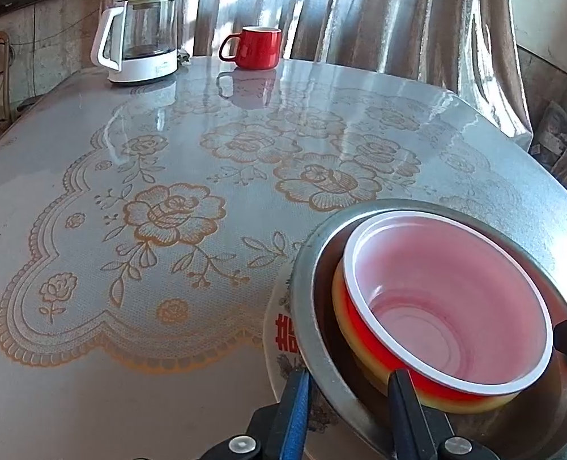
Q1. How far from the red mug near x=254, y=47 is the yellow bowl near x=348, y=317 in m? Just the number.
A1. 0.648

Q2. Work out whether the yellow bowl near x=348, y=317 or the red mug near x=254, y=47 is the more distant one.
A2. red mug

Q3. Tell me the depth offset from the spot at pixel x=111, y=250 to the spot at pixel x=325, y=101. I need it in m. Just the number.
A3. 0.300

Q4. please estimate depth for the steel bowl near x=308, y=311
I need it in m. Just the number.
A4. 0.131

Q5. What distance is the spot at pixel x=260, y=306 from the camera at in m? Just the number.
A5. 0.224

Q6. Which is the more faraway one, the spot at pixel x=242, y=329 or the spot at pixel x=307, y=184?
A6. spot at pixel x=307, y=184

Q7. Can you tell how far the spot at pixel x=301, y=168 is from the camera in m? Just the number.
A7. 0.366

